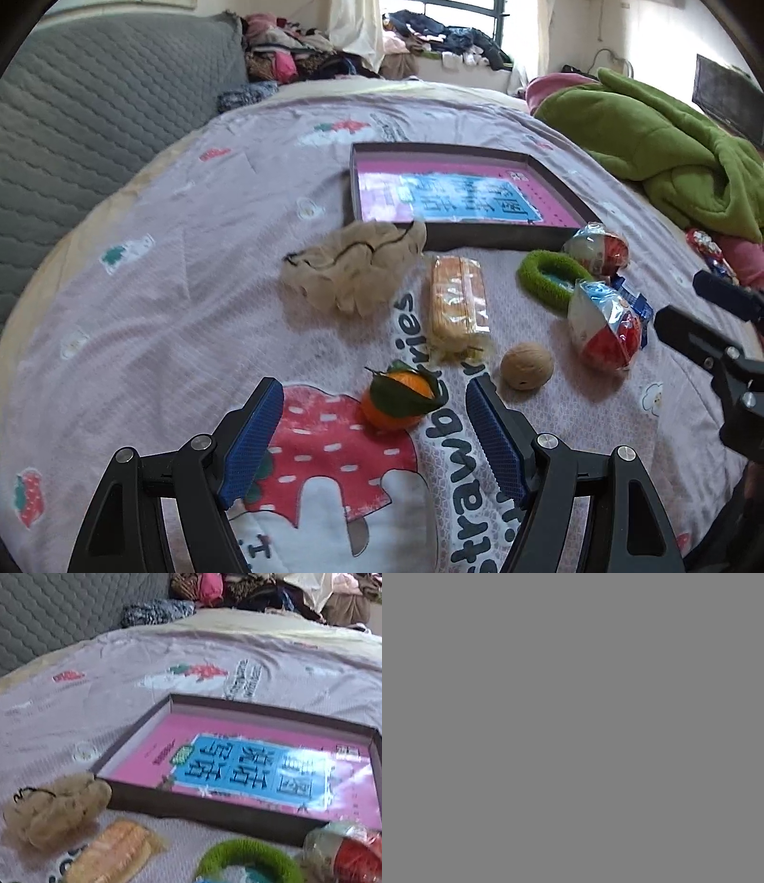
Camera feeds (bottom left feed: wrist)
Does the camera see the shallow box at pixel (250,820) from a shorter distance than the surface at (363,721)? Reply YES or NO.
YES
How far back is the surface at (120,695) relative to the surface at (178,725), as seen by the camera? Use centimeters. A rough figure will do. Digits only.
10
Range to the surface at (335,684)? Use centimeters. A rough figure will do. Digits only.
64
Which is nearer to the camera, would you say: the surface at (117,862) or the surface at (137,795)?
surface at (117,862)
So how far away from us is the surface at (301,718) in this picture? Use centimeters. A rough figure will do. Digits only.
46
